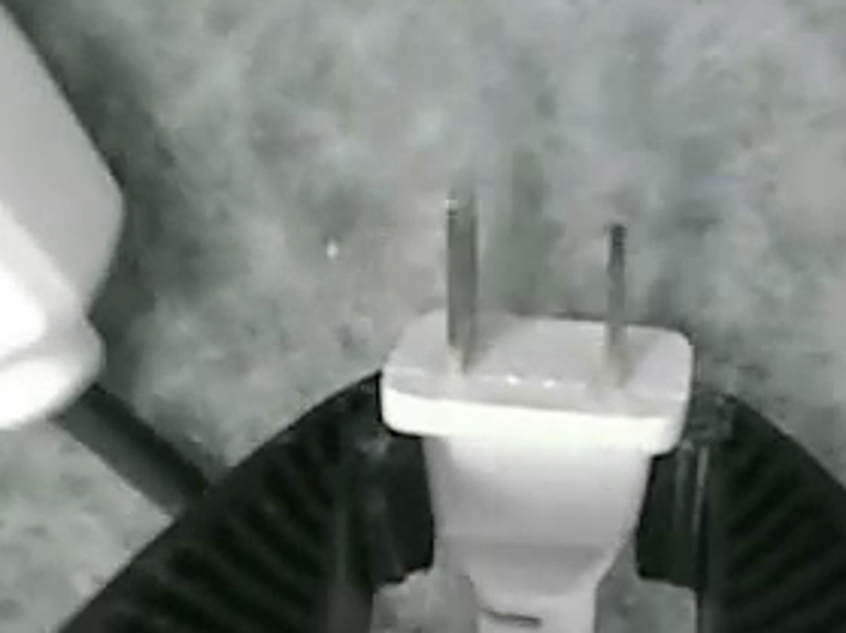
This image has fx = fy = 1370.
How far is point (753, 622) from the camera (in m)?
0.098
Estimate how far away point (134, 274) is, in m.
0.125
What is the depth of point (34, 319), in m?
0.106
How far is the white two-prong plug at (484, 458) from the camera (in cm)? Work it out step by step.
Actual size ≈ 2.2 cm
Opposite edges: (388, 426), (638, 510)
Size in pixels = √((638 − 388)² + (510 − 426)²) = 264 px
Distance from the camera = focal length × actual size ÷ size in pixels = 1370 × 2.2 ÷ 264 = 11.4 cm
